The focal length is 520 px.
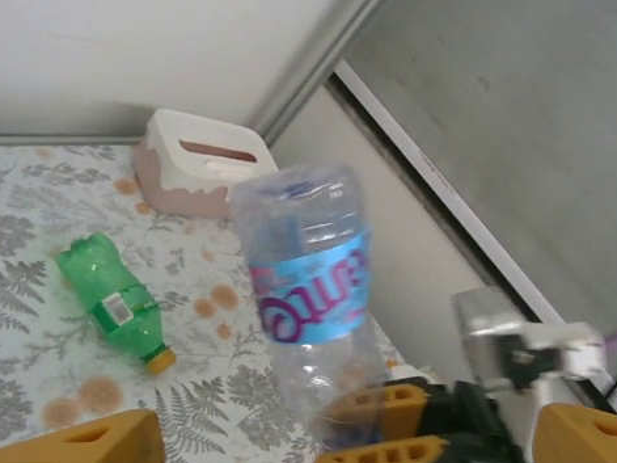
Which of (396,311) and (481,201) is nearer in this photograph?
(481,201)

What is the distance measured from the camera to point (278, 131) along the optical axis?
0.99 m

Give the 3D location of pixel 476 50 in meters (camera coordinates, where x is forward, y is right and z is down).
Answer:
(0.813, 0.268, -0.289)

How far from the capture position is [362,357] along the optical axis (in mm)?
228

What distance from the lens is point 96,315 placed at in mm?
523

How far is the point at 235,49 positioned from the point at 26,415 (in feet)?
1.98

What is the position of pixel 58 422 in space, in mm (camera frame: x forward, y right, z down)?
(472, -225, 173)

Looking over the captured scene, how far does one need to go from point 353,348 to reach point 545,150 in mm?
673

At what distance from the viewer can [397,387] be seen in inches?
11.41

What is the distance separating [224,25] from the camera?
77.8cm

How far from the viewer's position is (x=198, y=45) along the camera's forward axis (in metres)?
0.78

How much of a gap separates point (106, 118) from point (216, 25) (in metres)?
0.21

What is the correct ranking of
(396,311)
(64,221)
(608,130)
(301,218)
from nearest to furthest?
(301,218) → (64,221) → (608,130) → (396,311)

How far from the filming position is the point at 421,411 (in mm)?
278

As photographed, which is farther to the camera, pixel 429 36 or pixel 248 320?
pixel 429 36

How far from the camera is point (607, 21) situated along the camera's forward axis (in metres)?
0.70

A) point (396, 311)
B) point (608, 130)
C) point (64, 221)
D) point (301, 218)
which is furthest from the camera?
point (396, 311)

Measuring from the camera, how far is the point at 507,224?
82.4 centimetres

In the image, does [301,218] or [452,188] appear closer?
[301,218]

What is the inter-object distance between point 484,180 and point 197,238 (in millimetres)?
466

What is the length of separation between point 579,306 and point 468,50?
17.42 inches

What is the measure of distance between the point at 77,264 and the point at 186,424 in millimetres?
199

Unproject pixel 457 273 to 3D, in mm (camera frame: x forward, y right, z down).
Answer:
(900, 265, 74)
